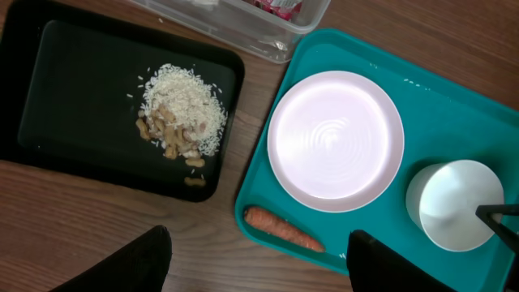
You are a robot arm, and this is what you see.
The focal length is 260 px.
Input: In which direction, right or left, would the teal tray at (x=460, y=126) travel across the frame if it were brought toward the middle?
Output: left
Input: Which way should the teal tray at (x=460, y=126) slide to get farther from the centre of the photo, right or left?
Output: right
